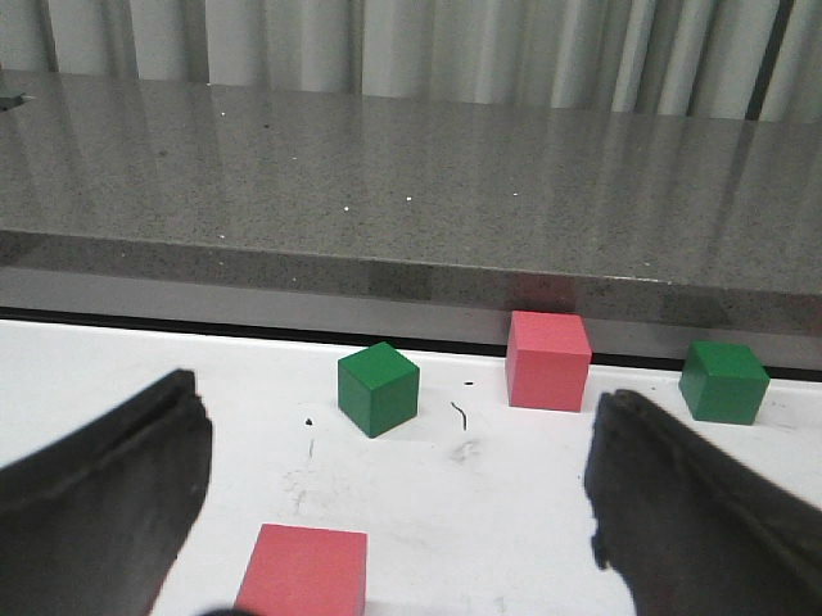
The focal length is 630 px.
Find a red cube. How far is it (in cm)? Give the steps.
Location: (549, 349)
Endpoints: (545, 408), (551, 313)
Apparent size = √((551 − 545)² + (408 − 313)²) = 95 px
Physical size ≈ 8.2 cm
Depth = focal length × physical size ÷ apparent size = 630 × 8.2 ÷ 95 = 54.4 cm
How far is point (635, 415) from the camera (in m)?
0.099
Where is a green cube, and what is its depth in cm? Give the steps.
Location: (378, 381)
Endpoints: (361, 352), (397, 425)
Apparent size = √((397 − 361)² + (425 − 352)²) = 81 px
Physical size ≈ 6.6 cm
Depth = focal length × physical size ÷ apparent size = 630 × 6.6 ÷ 81 = 51.3 cm
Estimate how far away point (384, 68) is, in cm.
111.1
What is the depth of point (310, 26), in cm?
108.7
